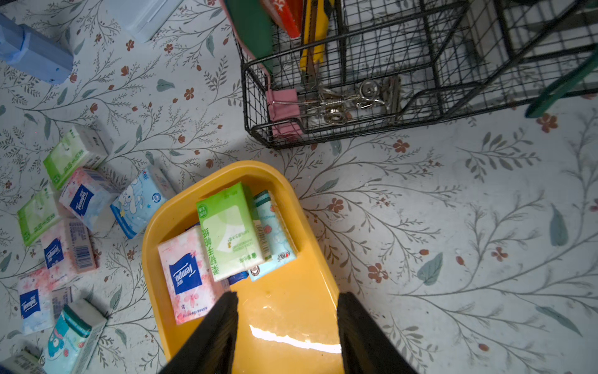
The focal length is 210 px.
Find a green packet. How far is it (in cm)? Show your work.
Location: (229, 218)
Edge pixels: (219, 192), (243, 270)
Size in pixels = √((243 - 219)² + (270 - 192)²) = 82 px
Actual size ≈ 7.3 cm
Depth = focal length × actual size / size in pixels = 210 × 7.3 / 82 = 18.7 cm
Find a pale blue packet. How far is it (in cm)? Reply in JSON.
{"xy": [148, 191], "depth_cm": 26.4}
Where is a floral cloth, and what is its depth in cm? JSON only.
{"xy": [451, 214], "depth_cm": 21.3}
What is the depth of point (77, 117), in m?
0.35
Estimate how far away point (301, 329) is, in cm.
22.9
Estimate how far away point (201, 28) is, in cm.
31.5
